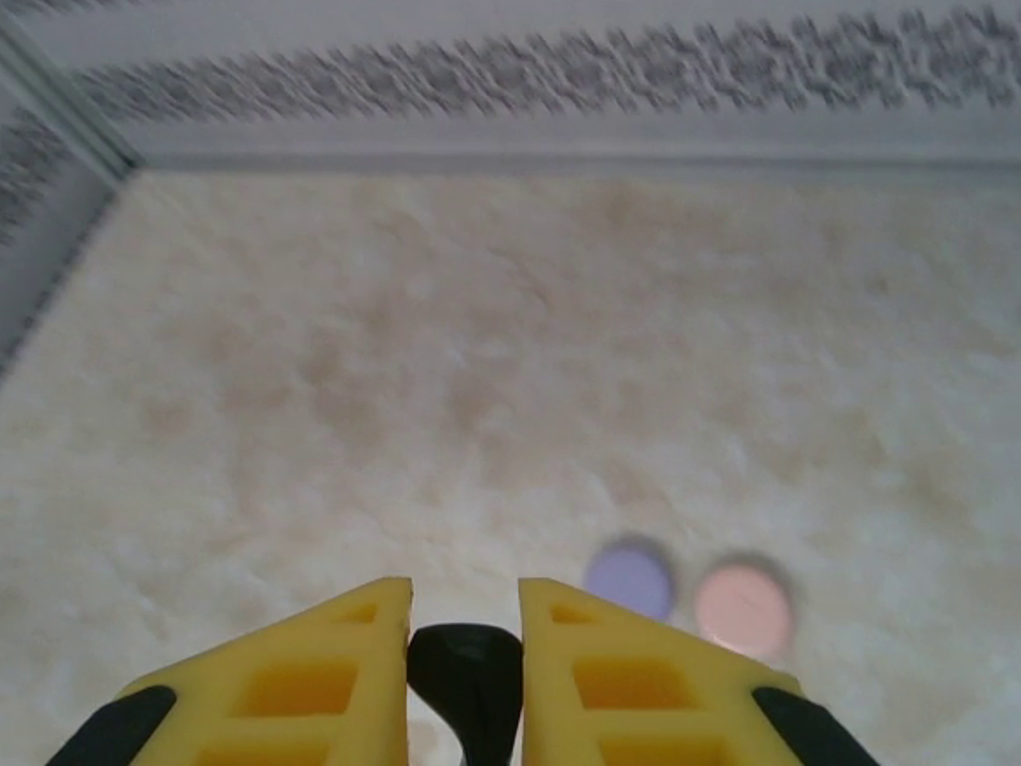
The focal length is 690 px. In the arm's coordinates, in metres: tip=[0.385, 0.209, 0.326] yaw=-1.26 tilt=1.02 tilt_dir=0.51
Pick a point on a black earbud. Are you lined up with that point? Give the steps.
Black earbud: pixel (466, 676)
Where the gripper would land if lowered straight down: (467, 613)
Gap right in the image ≈ -0.001 m
Gap up in the image ≈ -0.008 m
Image right, in the arm's axes = (cos(yaw), sin(yaw)) = (cos(-1.26), sin(-1.26)) = (0.306, -0.952)
Image up, in the arm's axes = (-sin(yaw), cos(yaw)) = (0.952, 0.306)
Move = gap right × image right + gap up × image up = -0.001 × (0.306, -0.952) + (-0.008) × (0.952, 0.306) = (-0.008, -0.001) m
New position = tip + move = (0.385, 0.209) + (-0.008, -0.001) = (0.377, 0.208) m
Length of the move = √((-0.008)² + (-0.001)²) = 0.008 m
Lined up (within 0.02 m)? 0.008 < 0.02, so yes
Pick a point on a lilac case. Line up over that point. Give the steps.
Lilac case: pixel (629, 578)
Where the gripper would land if lowered straight down: (467, 613)
Gap right in the image ≈ -0.001 m
Gap up in the image ≈ 0.071 m
Image right, in the arm's axes = (cos(yaw), sin(yaw)) = (cos(-1.26), sin(-1.26)) = (0.306, -0.952)
Image up, in the arm's axes = (-sin(yaw), cos(yaw)) = (0.952, 0.306)
Move = gap right × image right + gap up × image up = -0.001 × (0.306, -0.952) + 0.071 × (0.952, 0.306) = (0.067, 0.023) m
New position = tip + move = (0.385, 0.209) + (0.067, 0.023) = (0.452, 0.232) m
Length of the move = √(0.067² + 0.023²) = 0.071 m
Already lined up (within 0.02 m)? 0.071 ≥ 0.02, so no
